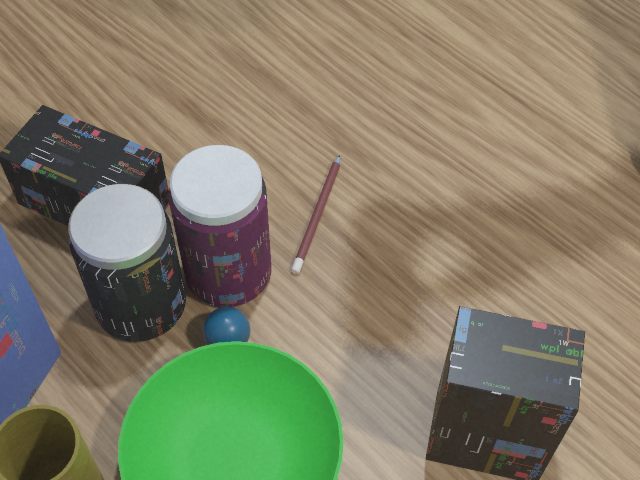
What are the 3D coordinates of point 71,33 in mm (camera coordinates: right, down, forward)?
(-284, -236, 1094)

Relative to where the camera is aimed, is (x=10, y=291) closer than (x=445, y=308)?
Yes

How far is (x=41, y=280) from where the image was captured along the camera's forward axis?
2.986ft

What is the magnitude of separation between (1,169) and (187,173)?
0.287 m

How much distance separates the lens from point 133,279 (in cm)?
78.2

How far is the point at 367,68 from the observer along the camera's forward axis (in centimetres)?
106.7

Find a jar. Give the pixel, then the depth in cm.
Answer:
(221,224), 78.3 cm

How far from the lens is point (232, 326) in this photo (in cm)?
83.8

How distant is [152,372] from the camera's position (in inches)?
33.75

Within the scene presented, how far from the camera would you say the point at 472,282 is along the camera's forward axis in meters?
0.912

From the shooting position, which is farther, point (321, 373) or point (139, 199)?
point (321, 373)

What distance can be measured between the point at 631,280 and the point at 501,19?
365 millimetres

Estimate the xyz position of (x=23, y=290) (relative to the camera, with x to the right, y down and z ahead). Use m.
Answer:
(-0.236, 0.040, 0.762)

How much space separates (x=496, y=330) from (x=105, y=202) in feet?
1.097

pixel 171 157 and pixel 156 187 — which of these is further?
pixel 171 157

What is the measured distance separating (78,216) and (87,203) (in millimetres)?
14

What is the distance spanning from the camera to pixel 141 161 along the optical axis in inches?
35.11

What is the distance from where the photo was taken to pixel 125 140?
2.971 feet
